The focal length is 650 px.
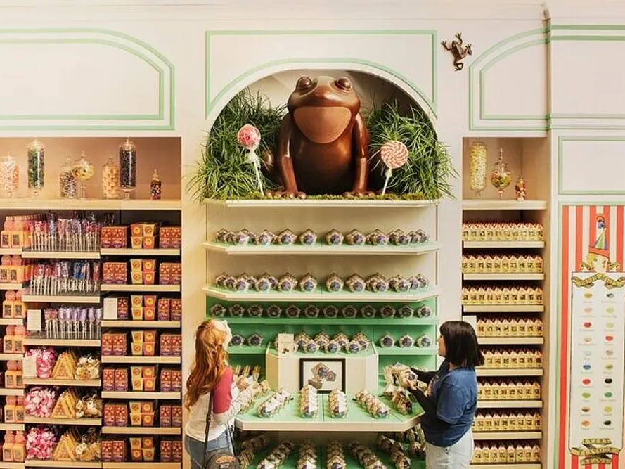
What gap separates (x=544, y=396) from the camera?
3968 mm

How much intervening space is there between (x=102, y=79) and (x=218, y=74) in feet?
2.27

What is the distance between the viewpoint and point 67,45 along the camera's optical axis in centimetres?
391

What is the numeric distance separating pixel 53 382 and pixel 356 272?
1.99 m

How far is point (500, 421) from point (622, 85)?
2158 millimetres

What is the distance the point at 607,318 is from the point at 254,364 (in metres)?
2.16

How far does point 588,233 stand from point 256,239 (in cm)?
198

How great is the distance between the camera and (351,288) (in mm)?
3750

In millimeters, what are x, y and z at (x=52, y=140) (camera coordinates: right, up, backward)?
(-1779, 644, -4466)

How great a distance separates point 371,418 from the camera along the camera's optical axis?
332cm

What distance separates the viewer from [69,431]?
412cm

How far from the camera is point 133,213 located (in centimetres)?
441

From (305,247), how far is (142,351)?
4.06 feet

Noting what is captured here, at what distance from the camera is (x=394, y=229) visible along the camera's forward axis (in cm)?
396

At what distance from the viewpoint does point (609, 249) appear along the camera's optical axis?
3.88 m

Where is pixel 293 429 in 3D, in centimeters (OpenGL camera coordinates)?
(-10, -99, -329)

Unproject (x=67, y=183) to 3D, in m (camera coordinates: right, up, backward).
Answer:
(-1.57, 0.32, -4.17)

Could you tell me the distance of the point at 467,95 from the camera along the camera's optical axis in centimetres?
389
